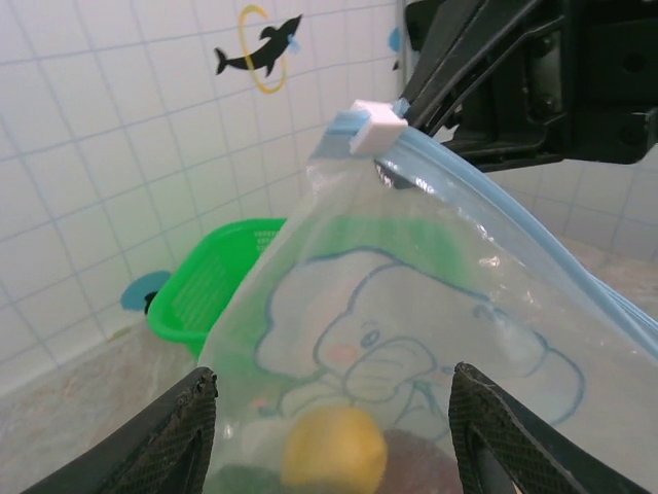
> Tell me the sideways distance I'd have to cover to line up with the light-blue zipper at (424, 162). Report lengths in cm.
2.6 to the right
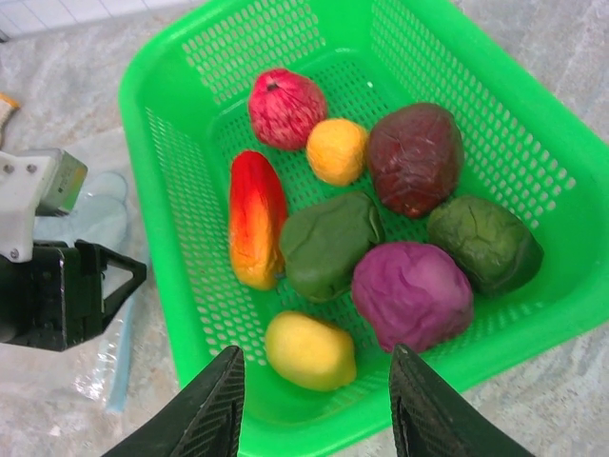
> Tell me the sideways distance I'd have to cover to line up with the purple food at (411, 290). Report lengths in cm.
5.5 to the right
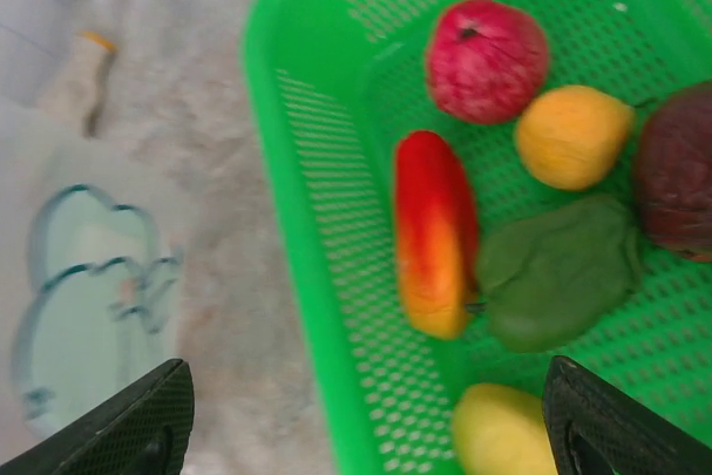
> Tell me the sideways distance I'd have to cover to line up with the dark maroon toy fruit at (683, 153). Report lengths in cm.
12.9 to the right
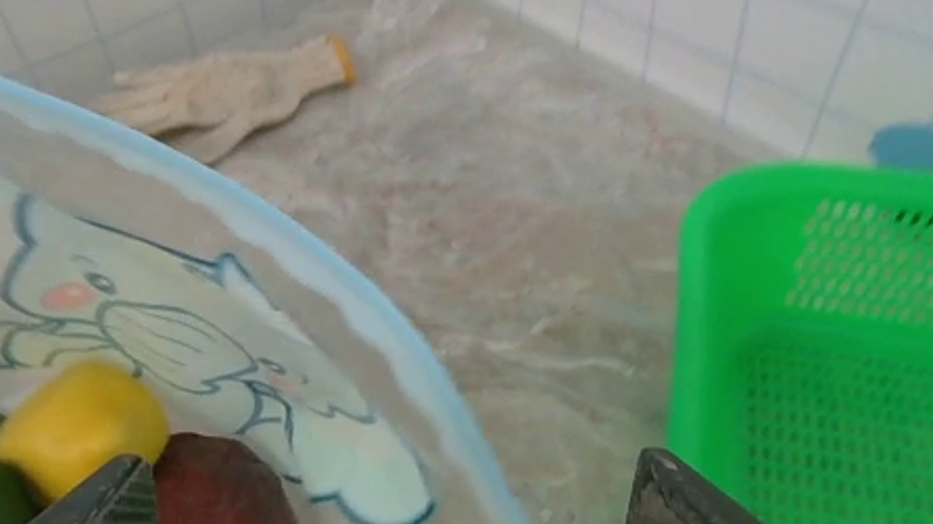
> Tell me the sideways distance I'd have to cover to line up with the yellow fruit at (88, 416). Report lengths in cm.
9.4 to the left
